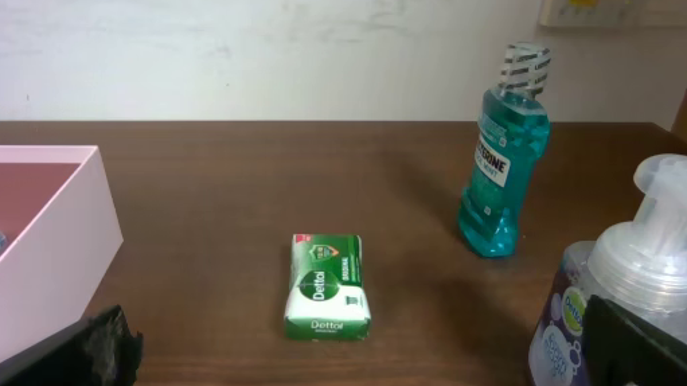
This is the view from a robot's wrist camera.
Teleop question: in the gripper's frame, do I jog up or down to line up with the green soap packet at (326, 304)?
down
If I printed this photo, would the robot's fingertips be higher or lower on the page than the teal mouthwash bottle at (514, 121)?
lower
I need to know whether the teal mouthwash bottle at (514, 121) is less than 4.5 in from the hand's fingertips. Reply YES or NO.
NO
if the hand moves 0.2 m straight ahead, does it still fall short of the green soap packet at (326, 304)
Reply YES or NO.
NO
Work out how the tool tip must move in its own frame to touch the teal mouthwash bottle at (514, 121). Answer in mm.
right: 130 mm, down: 32 mm, forward: 243 mm
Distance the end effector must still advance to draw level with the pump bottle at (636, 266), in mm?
87 mm
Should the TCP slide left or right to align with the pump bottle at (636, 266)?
right
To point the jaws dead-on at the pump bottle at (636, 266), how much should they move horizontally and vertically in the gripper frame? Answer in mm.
right: 132 mm, down: 49 mm
